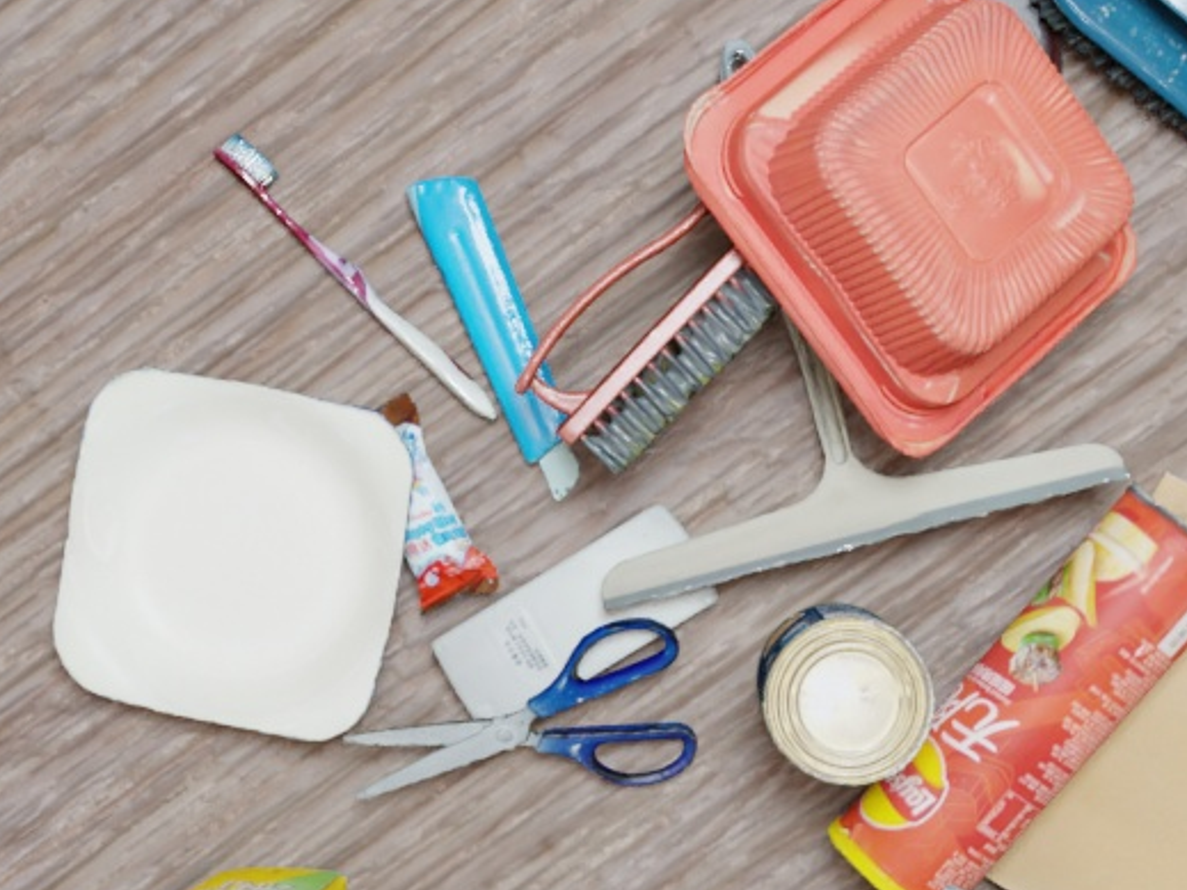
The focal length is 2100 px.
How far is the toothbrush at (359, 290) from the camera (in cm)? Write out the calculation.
Edges: (223, 141), (496, 418)
True size parallel to the image plane ~ 18.7 cm
Apparent size = sqrt((496 - 223)**2 + (418 - 141)**2) = 389 px
Depth = focal length * true size / apparent size = 2100 * 18.7 / 389 = 101.0 cm
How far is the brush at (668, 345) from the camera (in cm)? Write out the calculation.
Edges: (555, 448), (744, 260)
True size parallel to the image plane ~ 12.0 cm
Apparent size = sqrt((744 - 555)**2 + (448 - 260)**2) = 267 px
Depth = focal length * true size / apparent size = 2100 * 12.0 / 267 = 94.4 cm
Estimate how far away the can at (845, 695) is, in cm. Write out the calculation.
Edges: (845, 603), (846, 787)
True size parallel to the image plane ~ 8.4 cm
Apparent size = sqrt((846 - 845)**2 + (787 - 603)**2) = 184 px
Depth = focal length * true size / apparent size = 2100 * 8.4 / 184 = 95.9 cm
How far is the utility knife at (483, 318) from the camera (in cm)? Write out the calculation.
Edges: (437, 177), (563, 498)
True size parallel to the image plane ~ 16.5 cm
Apparent size = sqrt((563 - 437)**2 + (498 - 177)**2) = 345 px
Depth = focal length * true size / apparent size = 2100 * 16.5 / 345 = 100.4 cm
